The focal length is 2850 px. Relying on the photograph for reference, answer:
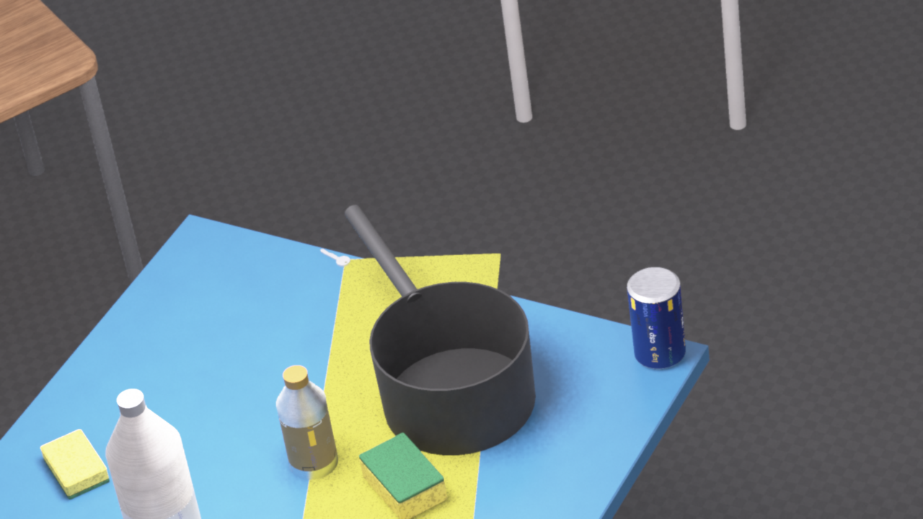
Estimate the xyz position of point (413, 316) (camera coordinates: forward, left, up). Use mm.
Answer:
(3627, 61, -73)

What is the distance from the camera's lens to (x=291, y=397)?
346.4 centimetres

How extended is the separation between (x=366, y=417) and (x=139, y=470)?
0.442 m

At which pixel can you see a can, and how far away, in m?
[656, 318], 3.550 m

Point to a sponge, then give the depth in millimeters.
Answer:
[403,476], 3468 millimeters

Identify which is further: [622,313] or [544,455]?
[622,313]

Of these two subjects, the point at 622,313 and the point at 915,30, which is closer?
the point at 622,313

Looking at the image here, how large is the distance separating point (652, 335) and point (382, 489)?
0.396m

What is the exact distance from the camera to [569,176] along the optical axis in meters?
4.902

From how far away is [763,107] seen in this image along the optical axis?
16.343ft

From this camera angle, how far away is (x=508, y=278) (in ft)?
15.485

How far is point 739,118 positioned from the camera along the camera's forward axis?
16.169 ft

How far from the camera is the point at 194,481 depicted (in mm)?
3559

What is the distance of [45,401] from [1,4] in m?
1.171

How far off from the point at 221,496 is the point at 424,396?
288 millimetres

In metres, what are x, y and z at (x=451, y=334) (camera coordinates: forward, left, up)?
(3.663, 0.013, -0.096)

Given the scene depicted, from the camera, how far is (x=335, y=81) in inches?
204.11

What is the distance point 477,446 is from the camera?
353.2 cm
